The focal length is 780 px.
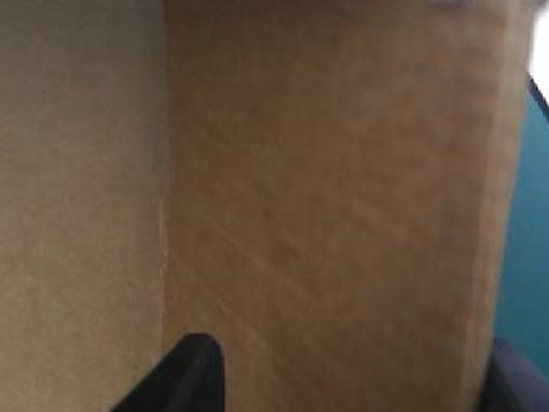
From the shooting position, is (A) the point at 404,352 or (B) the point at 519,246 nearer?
(A) the point at 404,352

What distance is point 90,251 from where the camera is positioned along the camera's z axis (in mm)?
206

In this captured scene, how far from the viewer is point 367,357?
12.4cm

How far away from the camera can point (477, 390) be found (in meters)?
0.106

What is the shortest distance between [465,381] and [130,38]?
0.122 m

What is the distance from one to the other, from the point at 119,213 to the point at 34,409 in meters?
0.062

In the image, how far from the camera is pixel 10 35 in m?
0.189

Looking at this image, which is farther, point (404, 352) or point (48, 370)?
point (48, 370)

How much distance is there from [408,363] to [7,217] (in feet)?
0.412

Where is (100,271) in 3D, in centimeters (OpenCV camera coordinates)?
(-4.5, 1.7, 20.8)

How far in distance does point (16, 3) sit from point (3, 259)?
0.211 feet

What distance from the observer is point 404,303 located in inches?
4.51

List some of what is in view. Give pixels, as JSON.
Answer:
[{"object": "tray wall", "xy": [337, 160]}]

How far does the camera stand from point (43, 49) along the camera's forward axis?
7.50 inches

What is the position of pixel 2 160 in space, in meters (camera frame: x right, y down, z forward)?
(-0.066, -0.011, 0.198)

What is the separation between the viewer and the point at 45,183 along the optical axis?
20.0cm

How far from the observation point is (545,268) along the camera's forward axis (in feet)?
0.744

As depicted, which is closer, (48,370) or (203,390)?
(203,390)
